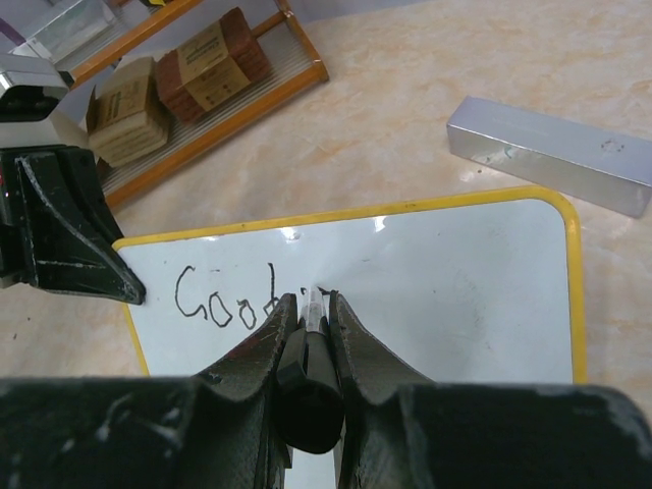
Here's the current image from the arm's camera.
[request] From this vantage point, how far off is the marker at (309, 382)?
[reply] Roughly 3.2 in.
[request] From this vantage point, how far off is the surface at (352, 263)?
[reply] Roughly 9.1 in.
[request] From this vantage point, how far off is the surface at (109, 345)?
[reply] Roughly 18.4 in.
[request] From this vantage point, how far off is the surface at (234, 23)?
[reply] Roughly 20.9 in.
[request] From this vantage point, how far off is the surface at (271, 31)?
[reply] Roughly 24.0 in.
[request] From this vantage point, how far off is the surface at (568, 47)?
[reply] Roughly 16.1 in.
